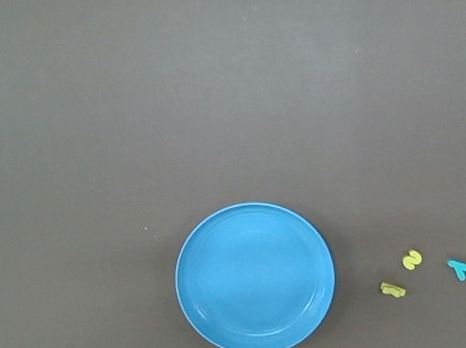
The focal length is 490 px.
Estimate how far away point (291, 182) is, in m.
0.61
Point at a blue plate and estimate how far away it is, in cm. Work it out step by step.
Location: (254, 272)
Edge pixels: (175, 279), (334, 279)
Size in the image = 334 - 175 = 159 px
Actual size ~ 19.9 cm
Depth = focal length * actual size / size in the image = 490 * 19.9 / 159 = 61.3 cm
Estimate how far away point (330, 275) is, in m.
0.61
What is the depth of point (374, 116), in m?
0.61
